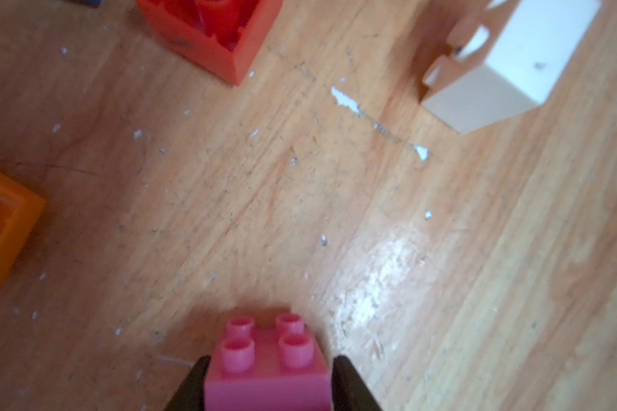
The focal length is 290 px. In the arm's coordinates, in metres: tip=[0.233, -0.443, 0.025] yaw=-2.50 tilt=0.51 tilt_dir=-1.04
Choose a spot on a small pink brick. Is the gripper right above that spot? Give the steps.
Small pink brick: at (267, 407)
Spot straight below the gripper: (271, 370)
Offset right in the image ≈ -0.002 m
Offset up in the image ≈ 0.002 m
Image right, in the arm's axes = (cos(yaw), sin(yaw)) = (cos(-2.50), sin(-2.50)) = (-0.801, -0.598)
Image up, in the arm's axes = (-sin(yaw), cos(yaw)) = (0.598, -0.801)
Move = offset right × image right + offset up × image up = -0.002 × (-0.801, -0.598) + 0.002 × (0.598, -0.801) = (0.003, 0.000) m
Target = tip + move = (0.233, -0.443) + (0.003, 0.000) = (0.236, -0.443) m
Distance to move = √(0.003² + 0.000²) = 0.003 m
Lined up (within 0.02 m)? 0.003 < 0.02, so yes
